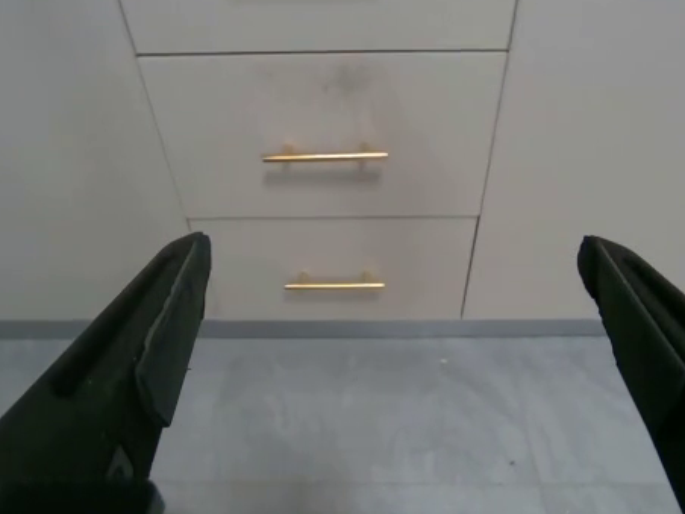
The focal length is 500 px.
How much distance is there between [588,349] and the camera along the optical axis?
817 millimetres

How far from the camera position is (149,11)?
0.51 metres

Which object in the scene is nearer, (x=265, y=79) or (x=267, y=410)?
(x=265, y=79)

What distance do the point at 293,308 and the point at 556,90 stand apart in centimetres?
50.6

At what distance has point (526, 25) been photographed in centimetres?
49.9

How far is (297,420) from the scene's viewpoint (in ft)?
2.51

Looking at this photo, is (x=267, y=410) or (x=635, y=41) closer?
(x=635, y=41)

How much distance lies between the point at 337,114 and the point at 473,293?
0.37 metres

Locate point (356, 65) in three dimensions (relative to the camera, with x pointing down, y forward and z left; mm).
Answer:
(-207, 536, -16)

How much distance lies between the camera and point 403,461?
711 millimetres

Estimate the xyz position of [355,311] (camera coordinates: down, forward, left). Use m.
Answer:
(0.091, 0.825, -0.021)

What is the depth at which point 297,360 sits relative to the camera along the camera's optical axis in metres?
0.84

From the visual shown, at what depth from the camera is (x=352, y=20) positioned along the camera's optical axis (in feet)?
1.65

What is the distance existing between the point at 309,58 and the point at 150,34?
167 millimetres

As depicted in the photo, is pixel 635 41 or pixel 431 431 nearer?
pixel 635 41

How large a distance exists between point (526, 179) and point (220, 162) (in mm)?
392

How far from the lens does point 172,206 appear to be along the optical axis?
685 mm

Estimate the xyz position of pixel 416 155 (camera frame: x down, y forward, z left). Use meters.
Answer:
(-0.126, 0.612, -0.091)

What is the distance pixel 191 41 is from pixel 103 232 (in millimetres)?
329

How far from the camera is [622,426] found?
71.9cm

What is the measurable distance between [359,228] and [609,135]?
0.34m
